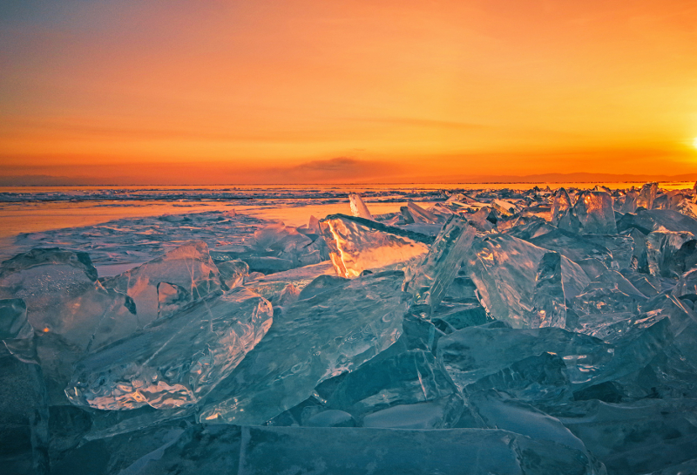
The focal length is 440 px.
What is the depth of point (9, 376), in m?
0.922
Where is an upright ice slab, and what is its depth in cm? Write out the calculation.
Position in the image: (311, 348)
Opposite edges: (201, 421), (403, 276)
Apparent span = sqrt((403 - 201)^2 + (421 - 276)^2) = 249 px
Real span ≈ 62.0 cm
Distance = focal length * real span / apparent span = 440 * 62.0 / 249 = 109.6 cm
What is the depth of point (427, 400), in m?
1.062
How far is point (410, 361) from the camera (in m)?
1.127
